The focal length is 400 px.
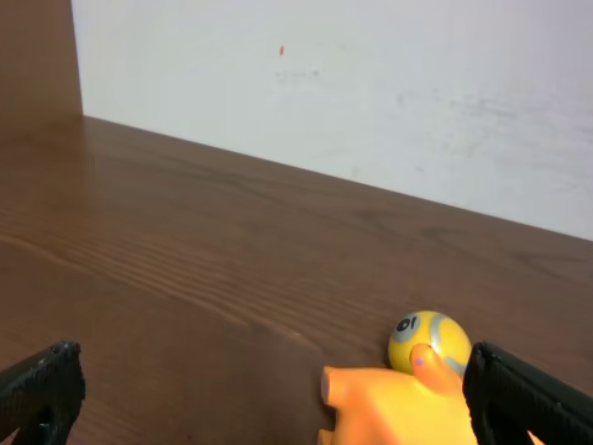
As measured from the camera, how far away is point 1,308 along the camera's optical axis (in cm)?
30.2

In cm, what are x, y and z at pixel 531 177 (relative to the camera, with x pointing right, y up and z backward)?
(31.3, 6.0, -55.5)

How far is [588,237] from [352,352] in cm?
43.7

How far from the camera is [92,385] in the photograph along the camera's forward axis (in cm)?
26.3

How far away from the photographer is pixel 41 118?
1.989 ft

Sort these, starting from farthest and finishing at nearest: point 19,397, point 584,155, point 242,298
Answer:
point 584,155
point 242,298
point 19,397

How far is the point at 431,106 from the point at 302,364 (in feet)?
1.291

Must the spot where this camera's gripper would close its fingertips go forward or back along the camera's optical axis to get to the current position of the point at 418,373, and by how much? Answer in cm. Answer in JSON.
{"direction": "forward", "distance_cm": 14.2}

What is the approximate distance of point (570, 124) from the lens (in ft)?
1.694

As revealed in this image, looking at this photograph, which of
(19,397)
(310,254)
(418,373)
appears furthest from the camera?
(310,254)

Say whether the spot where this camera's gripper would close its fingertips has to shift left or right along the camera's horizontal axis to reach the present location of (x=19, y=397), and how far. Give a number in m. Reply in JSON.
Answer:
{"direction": "left", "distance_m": 0.044}

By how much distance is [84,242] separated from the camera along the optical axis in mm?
392

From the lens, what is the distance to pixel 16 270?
0.343m

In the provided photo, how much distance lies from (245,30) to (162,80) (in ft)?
0.534

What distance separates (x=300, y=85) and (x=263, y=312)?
1.166 feet

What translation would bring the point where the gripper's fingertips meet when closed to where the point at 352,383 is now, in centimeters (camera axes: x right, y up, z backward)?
(3.9, -5.8, -13.6)

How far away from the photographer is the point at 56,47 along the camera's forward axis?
599mm

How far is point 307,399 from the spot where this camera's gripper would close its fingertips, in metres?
0.212

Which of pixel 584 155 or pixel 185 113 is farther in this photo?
pixel 185 113

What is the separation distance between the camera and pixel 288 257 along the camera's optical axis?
1.407 ft

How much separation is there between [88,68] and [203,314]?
1.753 feet

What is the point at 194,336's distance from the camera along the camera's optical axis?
1.032ft

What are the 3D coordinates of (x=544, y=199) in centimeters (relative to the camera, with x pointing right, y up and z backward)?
(33.5, 3.1, -56.5)

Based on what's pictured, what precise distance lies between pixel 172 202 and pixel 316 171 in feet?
0.784

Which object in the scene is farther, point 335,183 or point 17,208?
point 335,183

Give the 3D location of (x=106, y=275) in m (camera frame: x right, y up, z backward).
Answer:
(-0.175, -0.048, -0.357)

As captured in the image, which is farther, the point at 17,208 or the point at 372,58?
the point at 372,58
